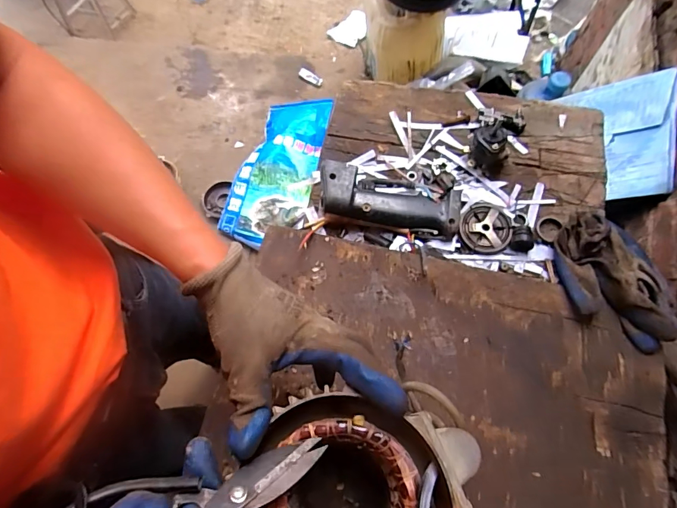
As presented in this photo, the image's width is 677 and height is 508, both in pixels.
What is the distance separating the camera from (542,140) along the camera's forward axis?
0.57 m

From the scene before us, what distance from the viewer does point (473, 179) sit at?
549 mm

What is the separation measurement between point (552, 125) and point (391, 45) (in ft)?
2.95

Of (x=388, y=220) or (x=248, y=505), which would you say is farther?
(x=388, y=220)

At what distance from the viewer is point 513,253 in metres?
0.52

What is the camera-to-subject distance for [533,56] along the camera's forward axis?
5.928 feet

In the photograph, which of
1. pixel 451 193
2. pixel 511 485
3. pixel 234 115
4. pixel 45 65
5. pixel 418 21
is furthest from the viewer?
pixel 234 115

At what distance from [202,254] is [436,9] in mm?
1161

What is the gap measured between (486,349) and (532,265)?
0.400 feet

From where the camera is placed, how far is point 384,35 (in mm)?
1286

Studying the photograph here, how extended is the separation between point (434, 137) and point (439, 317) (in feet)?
0.82

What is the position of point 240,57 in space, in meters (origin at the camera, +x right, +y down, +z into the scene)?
(-0.406, -0.808, 1.734)

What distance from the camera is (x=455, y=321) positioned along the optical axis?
0.49 m

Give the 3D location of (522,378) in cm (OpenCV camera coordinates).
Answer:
(20.3, 13.7, 46.5)

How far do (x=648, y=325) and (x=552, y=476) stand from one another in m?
0.19

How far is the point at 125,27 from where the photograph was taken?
6.693 feet

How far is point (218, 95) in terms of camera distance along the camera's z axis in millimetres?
1663

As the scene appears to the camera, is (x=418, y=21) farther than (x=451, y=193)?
Yes

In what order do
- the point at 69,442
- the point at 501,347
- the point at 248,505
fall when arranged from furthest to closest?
1. the point at 501,347
2. the point at 69,442
3. the point at 248,505

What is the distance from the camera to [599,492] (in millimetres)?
424

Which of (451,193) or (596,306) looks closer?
(596,306)

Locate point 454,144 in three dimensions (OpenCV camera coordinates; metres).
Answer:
(0.157, -0.149, 0.570)

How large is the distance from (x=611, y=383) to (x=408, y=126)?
39.7 cm
